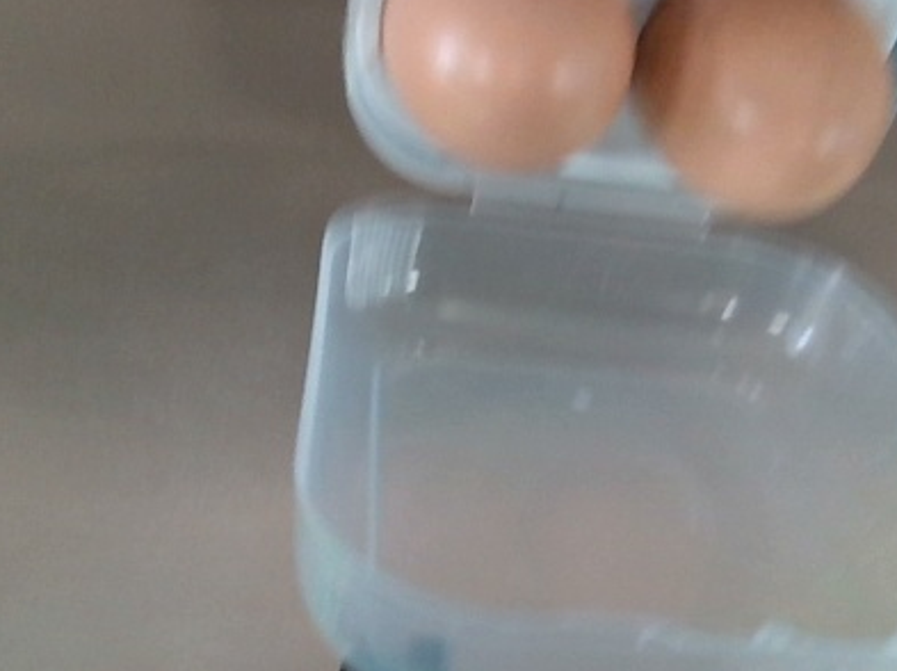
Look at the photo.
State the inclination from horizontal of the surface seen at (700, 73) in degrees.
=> ~40°.
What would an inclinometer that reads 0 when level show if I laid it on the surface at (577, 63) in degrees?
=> ~21°.
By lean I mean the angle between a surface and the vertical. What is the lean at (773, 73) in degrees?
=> ~61°.
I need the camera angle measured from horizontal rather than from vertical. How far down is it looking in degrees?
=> ~50°.
